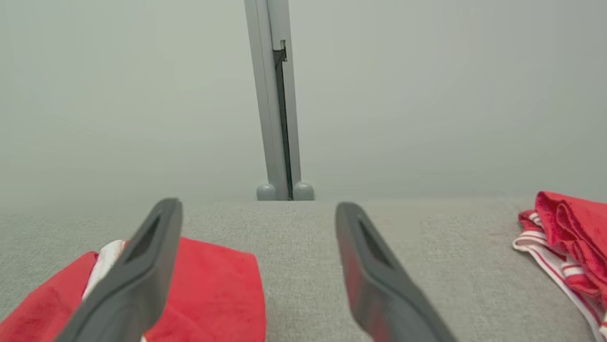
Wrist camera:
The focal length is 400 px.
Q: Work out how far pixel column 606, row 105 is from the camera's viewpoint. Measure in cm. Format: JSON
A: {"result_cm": 63.7}
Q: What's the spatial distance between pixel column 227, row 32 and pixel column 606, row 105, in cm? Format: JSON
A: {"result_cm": 59.8}
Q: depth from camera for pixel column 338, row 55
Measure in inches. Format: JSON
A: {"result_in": 25.2}
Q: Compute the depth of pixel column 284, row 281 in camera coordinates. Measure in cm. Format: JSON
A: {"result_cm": 31.1}
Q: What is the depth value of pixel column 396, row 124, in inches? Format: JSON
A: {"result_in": 26.7}
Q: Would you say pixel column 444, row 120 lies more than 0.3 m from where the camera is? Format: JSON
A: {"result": true}
